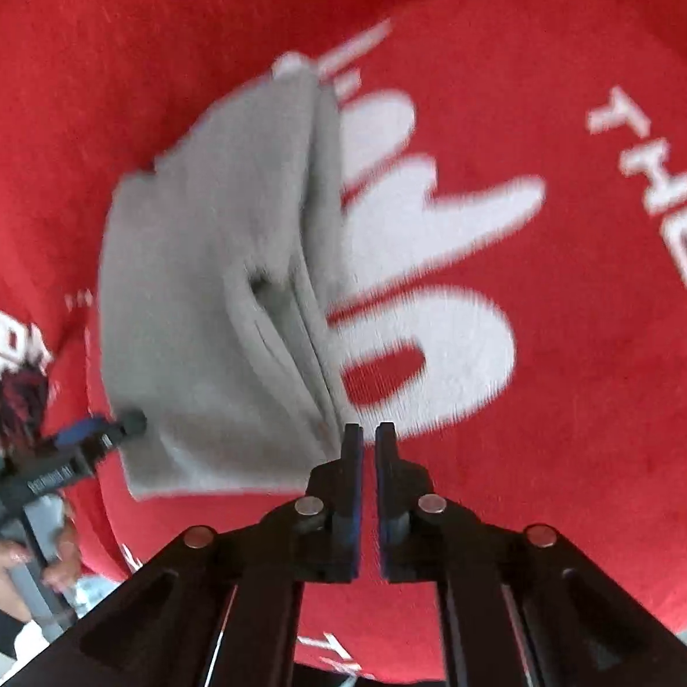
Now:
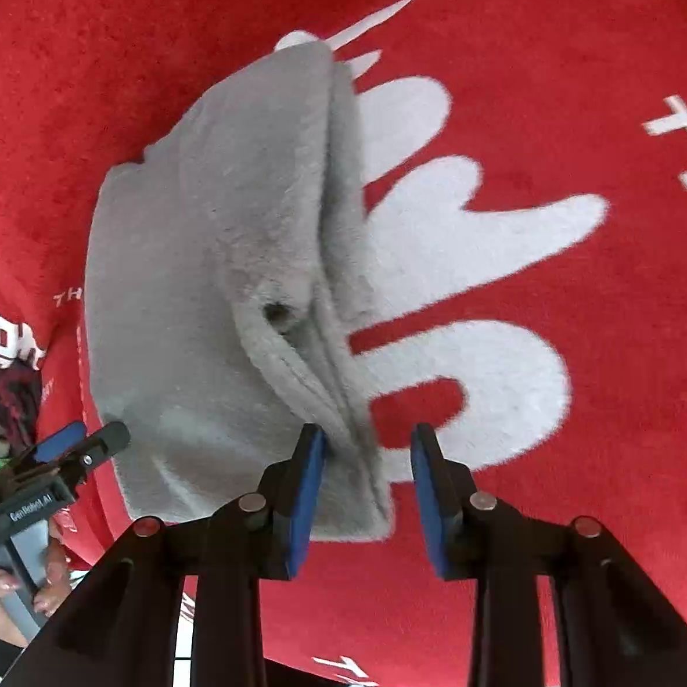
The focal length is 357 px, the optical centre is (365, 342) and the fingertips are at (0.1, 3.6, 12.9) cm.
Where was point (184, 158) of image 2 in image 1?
[191, 166]
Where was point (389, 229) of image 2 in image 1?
[361, 221]
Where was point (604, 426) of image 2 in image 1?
[553, 384]
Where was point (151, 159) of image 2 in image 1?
[161, 169]
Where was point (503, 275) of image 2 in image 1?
[457, 251]
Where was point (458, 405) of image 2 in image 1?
[418, 366]
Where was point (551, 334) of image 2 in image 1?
[500, 302]
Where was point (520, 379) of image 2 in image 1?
[473, 343]
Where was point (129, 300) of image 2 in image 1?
[138, 296]
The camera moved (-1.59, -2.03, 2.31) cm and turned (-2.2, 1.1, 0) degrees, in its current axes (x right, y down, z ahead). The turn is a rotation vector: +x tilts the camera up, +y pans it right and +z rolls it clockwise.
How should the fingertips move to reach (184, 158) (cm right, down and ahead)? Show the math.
Match in image 1: (191, 166)
Lens distortion: too large to triangulate
Estimated depth: about 17.8 cm
Right of the camera: about -11.1 cm
Down from the camera: about -11.4 cm
Offset = (right, down, depth) - fingertips = (-11.1, -11.4, 17.8) - (0.1, 3.6, 12.9) = (-11.2, -15.0, 4.9) cm
Is that point where the fingertips would close? no
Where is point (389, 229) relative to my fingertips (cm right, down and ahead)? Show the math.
Match in image 1: (361, 221)
Lens distortion: small
Corrected for the turn = (361, 221) rotated by (2.2, -1.1, 0) degrees = (354, 205)
Parallax in x = 354 - 389 = -35 px
Pixels from centre = 354 - 365 = -11 px
Depth = (focal length * move right - pixels from centre * move ahead) / parallax = (357 * (-1.59) - (-11) * 2.31) / (-35) = (-567.63 - (-25.41)) / (-35) = -542.22 / (-35) = 15.5 cm
Right of the camera: about 1.1 cm
Down from the camera: about -5.1 cm
Offset = (right, down, depth) - fingertips = (1.1, -5.1, 15.5) - (0.1, 3.6, 12.9) = (1.0, -8.7, 2.6) cm
Is that point where the fingertips would close? no
